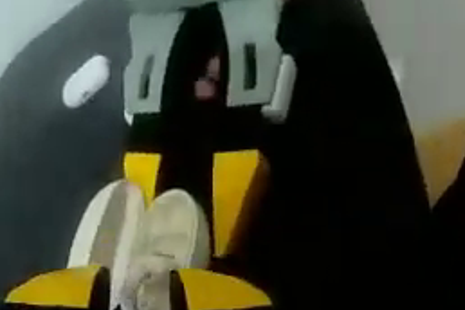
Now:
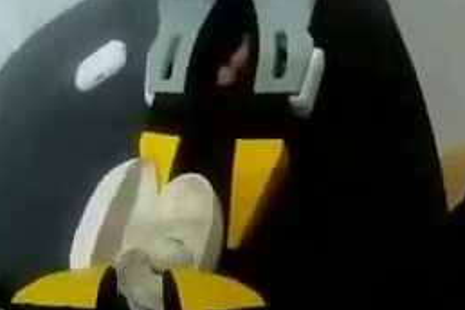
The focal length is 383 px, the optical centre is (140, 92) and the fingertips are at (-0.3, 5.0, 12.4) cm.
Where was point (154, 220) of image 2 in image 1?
[142, 237]
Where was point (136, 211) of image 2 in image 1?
[124, 230]
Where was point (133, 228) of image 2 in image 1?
[123, 246]
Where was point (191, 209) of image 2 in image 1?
[177, 224]
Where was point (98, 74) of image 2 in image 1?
[84, 91]
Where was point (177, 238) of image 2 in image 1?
[165, 253]
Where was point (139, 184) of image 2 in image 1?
[126, 204]
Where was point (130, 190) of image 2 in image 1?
[117, 210]
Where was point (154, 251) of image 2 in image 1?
[145, 264]
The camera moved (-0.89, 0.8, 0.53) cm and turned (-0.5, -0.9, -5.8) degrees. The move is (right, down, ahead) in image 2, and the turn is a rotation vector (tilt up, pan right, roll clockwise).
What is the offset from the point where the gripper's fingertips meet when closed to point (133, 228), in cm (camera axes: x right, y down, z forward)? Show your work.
In image 1: (123, 246)
Lens distortion: too large to triangulate
Depth by eye ≈ 14.9 cm
Right of the camera ≈ -0.3 cm
Down from the camera ≈ 5.5 cm
From the fingertips = (right, down, depth) - fingertips = (-0.3, 5.5, 14.9) - (-0.3, 5.0, 12.4) = (0.0, 0.5, 2.5) cm
Is that point where the fingertips would close? no
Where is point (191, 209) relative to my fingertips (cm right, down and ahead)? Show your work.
In image 1: (177, 224)
Lens distortion: too large to triangulate
Depth by eye ≈ 14.8 cm
Right of the camera ≈ 2.1 cm
Down from the camera ≈ 4.7 cm
From the fingertips = (right, down, depth) - fingertips = (2.1, 4.7, 14.8) - (-0.3, 5.0, 12.4) = (2.4, -0.3, 2.4) cm
Is that point where the fingertips would close? no
